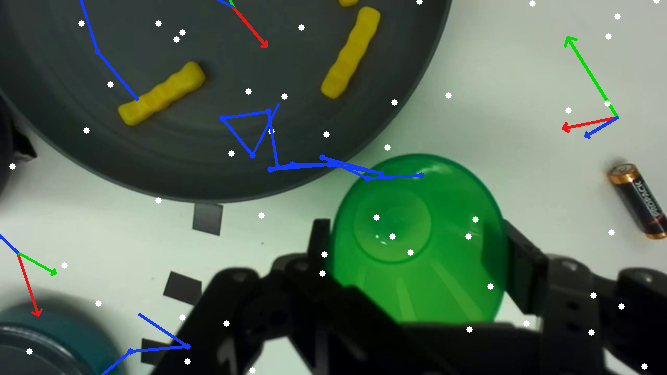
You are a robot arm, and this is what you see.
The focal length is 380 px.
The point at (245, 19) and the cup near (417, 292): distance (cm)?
Approximately 17.0 cm.
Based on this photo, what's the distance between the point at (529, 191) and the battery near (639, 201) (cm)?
Approximately 5.9 cm.
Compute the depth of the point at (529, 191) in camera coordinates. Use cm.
Approximately 23.3 cm.
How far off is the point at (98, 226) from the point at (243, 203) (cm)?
Approximately 9.4 cm.
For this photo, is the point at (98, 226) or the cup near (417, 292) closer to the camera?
The cup near (417, 292).
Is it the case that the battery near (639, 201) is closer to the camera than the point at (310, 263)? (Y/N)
N.
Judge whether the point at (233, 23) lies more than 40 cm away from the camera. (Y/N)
N.
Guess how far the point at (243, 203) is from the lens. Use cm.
Approximately 23.7 cm.
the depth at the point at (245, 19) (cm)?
Approximately 21.3 cm.
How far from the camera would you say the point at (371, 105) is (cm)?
Approximately 21.1 cm.
